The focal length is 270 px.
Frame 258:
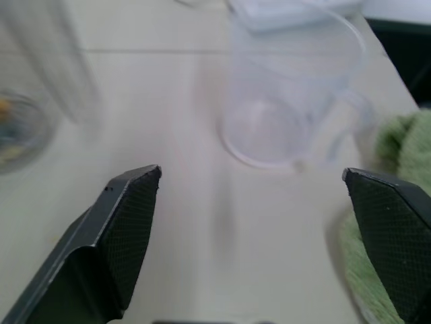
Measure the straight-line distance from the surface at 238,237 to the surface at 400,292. Roughly 142 millimetres.
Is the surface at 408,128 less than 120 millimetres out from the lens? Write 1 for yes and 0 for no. 0
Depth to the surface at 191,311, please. Roughly 174 millimetres.
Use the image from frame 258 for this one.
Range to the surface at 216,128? Roughly 264 millimetres.
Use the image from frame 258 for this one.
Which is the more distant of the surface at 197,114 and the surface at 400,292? The surface at 197,114.
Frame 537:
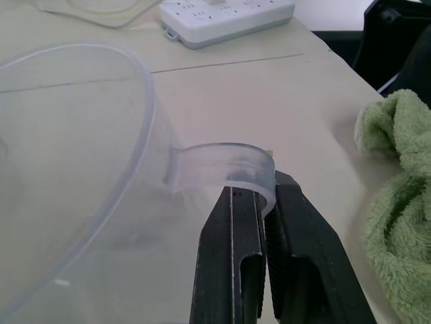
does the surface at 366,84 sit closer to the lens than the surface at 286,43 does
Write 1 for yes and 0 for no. 1
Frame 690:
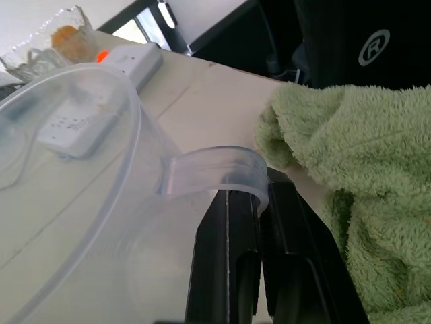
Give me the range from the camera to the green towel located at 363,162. Roughly 119 millimetres.
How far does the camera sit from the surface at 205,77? Roughly 311 millimetres.
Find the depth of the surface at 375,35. Roughly 348 millimetres.
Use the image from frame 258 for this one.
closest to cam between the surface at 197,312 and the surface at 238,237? The surface at 197,312.
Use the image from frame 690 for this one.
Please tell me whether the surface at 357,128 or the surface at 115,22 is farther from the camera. The surface at 115,22.
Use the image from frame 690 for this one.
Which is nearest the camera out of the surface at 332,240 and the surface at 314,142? The surface at 332,240.
